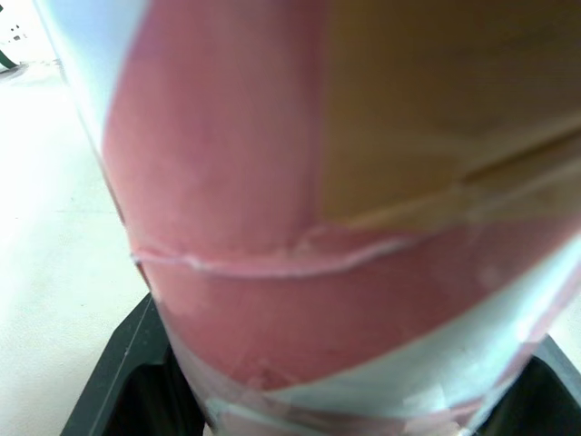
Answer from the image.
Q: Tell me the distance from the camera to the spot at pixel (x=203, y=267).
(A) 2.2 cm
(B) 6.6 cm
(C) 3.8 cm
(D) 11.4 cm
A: (B) 6.6 cm
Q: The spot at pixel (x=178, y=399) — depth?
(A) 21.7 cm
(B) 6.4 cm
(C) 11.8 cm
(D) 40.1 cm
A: (B) 6.4 cm
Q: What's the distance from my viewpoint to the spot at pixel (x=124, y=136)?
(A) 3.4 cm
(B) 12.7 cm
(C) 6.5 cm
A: (C) 6.5 cm
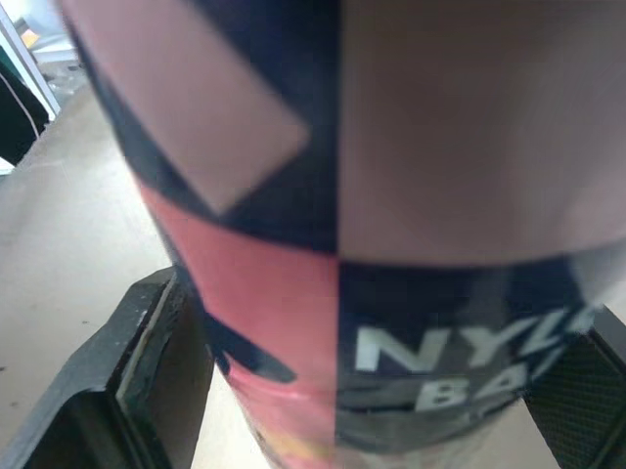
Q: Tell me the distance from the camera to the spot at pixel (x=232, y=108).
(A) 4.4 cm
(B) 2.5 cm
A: (A) 4.4 cm
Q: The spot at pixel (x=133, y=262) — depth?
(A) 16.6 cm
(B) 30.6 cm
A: (A) 16.6 cm
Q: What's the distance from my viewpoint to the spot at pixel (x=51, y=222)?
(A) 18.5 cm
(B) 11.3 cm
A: (A) 18.5 cm
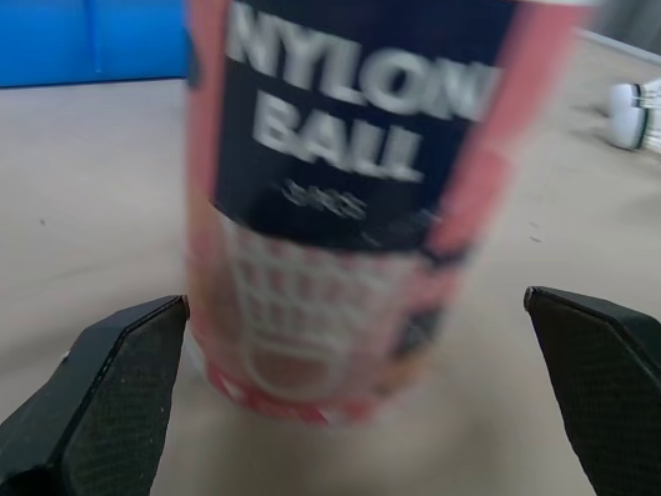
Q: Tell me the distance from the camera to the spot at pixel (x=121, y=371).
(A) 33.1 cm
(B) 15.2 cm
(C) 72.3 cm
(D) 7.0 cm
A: (D) 7.0 cm
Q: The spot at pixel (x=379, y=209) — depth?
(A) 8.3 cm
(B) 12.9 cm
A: (A) 8.3 cm
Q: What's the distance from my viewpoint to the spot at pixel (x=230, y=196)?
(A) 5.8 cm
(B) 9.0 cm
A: (B) 9.0 cm
